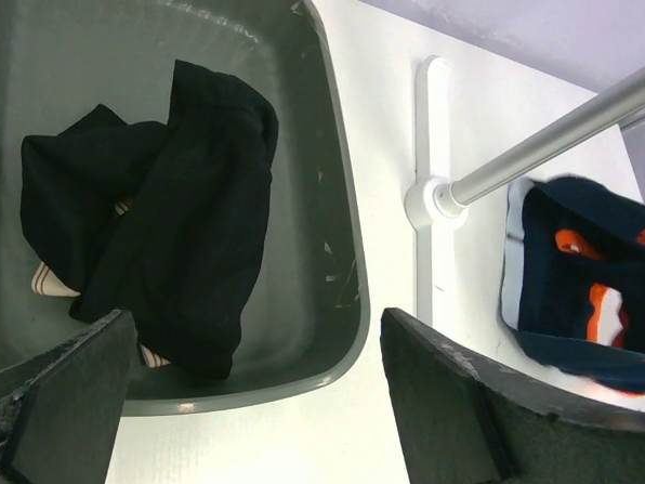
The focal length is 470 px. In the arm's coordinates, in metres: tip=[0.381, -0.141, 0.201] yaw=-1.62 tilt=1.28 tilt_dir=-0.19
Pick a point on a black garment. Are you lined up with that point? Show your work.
Black garment: at (165, 262)
Where the gripper would land if lowered straight down: (144, 382)
Gap right in the image ≈ -0.003 m
Gap up in the image ≈ 0.064 m
Image right, in the arm's axes = (cos(yaw), sin(yaw)) = (cos(-1.62), sin(-1.62)) = (-0.049, -0.999)
Image up, in the arm's axes = (-sin(yaw), cos(yaw)) = (0.999, -0.049)
Move = gap right × image right + gap up × image up = -0.003 × (-0.049, -0.999) + 0.064 × (0.999, -0.049) = (0.064, 0.000) m
Goal = tip + move = (0.381, -0.141) + (0.064, 0.000) = (0.445, -0.141) m
Length of the move = √(0.064² + 0.000²) = 0.064 m
Lined up (within 0.02 m)? 0.064 ≥ 0.02, so no
